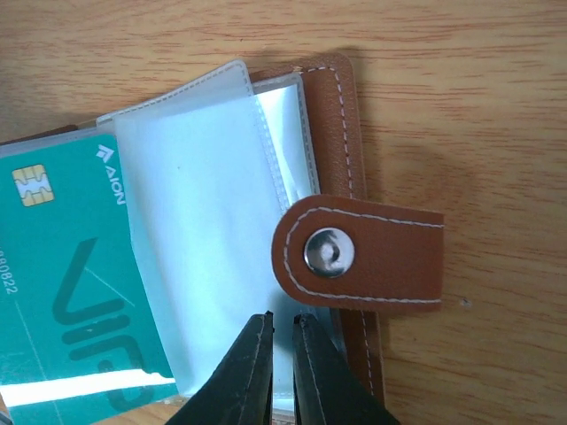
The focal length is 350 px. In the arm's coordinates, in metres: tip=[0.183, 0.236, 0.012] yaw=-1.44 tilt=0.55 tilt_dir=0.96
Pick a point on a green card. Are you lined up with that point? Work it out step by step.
Green card: at (62, 266)
Going straight down, the gripper lands at: (283, 333)
Gap right in the image ≈ -0.063 m
Gap up in the image ≈ 0.016 m
Image right, in the arm's axes = (cos(yaw), sin(yaw)) = (cos(-1.44), sin(-1.44)) = (0.130, -0.991)
Image up, in the arm's axes = (-sin(yaw), cos(yaw)) = (0.991, 0.130)
Move = gap right × image right + gap up × image up = -0.063 × (0.130, -0.991) + 0.016 × (0.991, 0.130) = (0.008, 0.065) m
Target = tip + move = (0.183, 0.236) + (0.008, 0.065) = (0.191, 0.301) m
Distance to move = √(0.008² + 0.065²) = 0.065 m
Lined up (within 0.02 m)? 0.065 ≥ 0.02, so no
